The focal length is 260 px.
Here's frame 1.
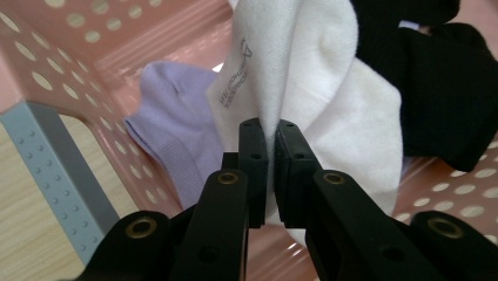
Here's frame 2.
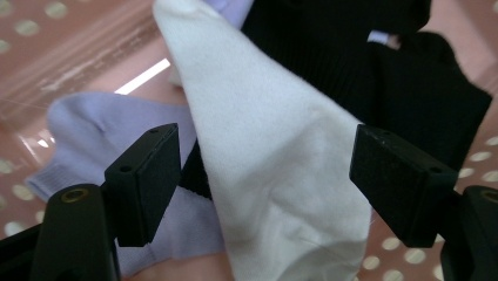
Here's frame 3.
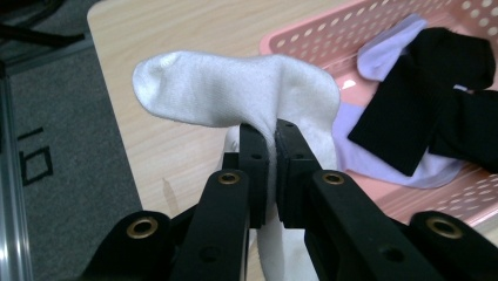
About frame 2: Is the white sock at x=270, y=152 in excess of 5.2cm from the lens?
Yes.
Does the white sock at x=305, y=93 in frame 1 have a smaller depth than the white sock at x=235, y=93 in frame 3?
No.
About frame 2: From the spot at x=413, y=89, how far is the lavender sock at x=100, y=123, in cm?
16.8
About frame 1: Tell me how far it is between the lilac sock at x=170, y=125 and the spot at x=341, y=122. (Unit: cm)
10.4
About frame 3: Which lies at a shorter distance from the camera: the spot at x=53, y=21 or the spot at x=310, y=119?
spot at x=310, y=119
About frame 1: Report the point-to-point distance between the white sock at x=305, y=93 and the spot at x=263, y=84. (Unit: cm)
3.6
